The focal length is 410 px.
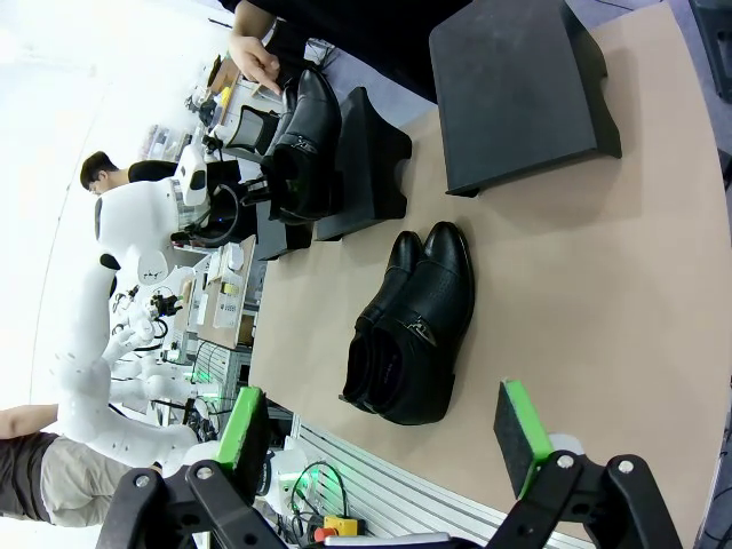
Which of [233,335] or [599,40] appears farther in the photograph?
[233,335]

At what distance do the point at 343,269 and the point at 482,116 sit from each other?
1.516 ft

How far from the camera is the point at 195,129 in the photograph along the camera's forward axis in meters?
5.43

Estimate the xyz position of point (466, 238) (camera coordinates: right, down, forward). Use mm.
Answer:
(136, -61, 556)

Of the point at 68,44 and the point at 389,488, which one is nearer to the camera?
the point at 389,488

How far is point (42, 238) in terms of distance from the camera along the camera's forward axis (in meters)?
3.82

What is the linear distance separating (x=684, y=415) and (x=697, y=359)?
0.05 metres

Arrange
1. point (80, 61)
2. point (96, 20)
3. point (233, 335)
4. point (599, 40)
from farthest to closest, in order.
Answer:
point (80, 61) > point (96, 20) > point (233, 335) > point (599, 40)

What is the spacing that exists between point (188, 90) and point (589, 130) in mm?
6191

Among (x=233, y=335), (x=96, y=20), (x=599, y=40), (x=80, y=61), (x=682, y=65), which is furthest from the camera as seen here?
(x=80, y=61)

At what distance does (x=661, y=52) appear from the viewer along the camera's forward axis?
32.4cm

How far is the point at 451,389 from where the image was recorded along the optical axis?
1.687ft

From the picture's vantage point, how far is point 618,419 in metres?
0.32

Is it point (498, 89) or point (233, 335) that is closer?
point (498, 89)

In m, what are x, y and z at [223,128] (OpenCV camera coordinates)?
(-1.711, -1.842, 4.498)

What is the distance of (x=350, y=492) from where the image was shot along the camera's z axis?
88.5 centimetres

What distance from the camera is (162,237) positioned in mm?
564

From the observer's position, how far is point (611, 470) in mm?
82

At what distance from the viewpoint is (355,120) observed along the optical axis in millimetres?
691

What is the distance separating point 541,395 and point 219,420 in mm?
1949

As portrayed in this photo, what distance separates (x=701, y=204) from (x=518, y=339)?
25.1 cm

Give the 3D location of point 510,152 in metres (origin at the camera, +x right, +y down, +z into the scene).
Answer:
(0.159, -0.144, 0.423)

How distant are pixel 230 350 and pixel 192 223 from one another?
1650 millimetres
